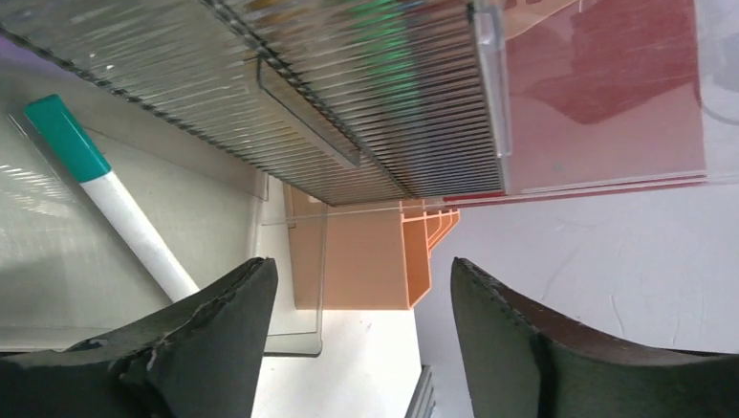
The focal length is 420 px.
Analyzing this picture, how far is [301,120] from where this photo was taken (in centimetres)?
12.4

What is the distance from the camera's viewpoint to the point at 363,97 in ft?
0.376

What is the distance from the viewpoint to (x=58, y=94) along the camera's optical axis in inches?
6.18

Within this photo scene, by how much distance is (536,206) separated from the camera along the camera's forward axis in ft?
2.113

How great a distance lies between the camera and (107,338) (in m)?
0.076

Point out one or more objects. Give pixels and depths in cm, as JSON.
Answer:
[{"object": "green cap", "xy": [68, 138], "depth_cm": 14.2}]

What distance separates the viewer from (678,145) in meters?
0.349

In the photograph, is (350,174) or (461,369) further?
(461,369)

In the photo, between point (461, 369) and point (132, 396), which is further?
point (461, 369)

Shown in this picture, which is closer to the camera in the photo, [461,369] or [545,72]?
[545,72]

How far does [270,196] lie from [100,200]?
147 mm

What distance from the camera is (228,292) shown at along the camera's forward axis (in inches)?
4.13

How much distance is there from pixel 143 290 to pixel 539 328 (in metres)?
0.172

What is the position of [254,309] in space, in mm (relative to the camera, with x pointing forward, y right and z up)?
(121, -34, -30)

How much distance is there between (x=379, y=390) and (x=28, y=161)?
16.59 inches

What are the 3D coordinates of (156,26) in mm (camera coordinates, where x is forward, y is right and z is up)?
(85, -44, 38)

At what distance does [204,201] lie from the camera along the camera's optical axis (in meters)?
0.229

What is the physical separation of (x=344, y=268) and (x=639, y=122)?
0.277 meters
